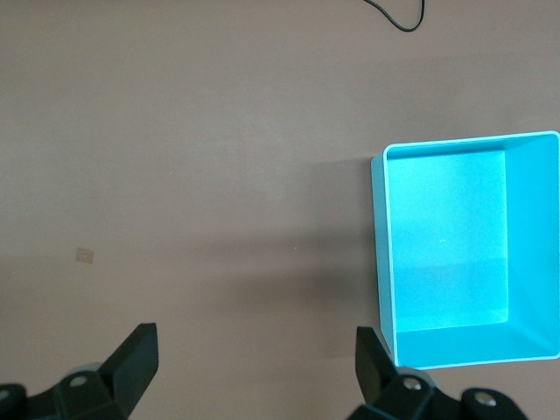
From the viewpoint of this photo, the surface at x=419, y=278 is 57 cm away.
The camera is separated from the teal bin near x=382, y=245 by 51 cm.
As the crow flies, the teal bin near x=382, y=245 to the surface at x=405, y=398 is 42 cm.
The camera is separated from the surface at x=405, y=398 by 10 cm.
